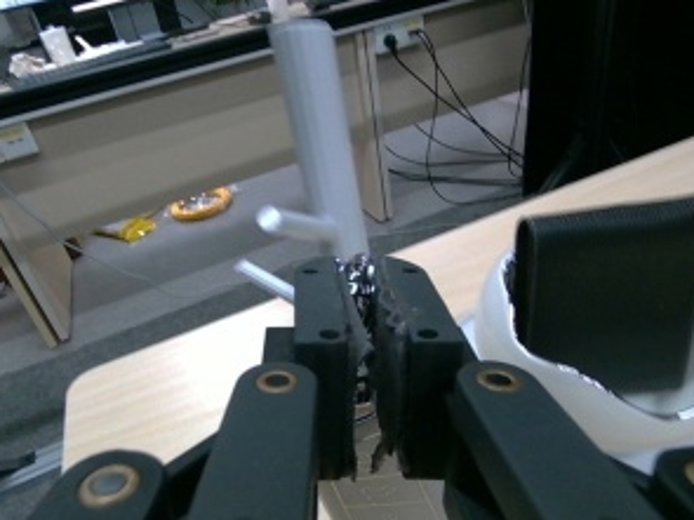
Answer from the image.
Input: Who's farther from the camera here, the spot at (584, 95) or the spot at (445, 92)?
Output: spot at (445, 92)
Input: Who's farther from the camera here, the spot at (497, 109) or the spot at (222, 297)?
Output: spot at (497, 109)
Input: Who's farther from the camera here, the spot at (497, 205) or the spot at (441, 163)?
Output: spot at (441, 163)
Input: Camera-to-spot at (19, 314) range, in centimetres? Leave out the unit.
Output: 156
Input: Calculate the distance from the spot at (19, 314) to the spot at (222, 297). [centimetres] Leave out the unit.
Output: 67
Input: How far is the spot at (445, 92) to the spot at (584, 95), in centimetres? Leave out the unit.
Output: 41
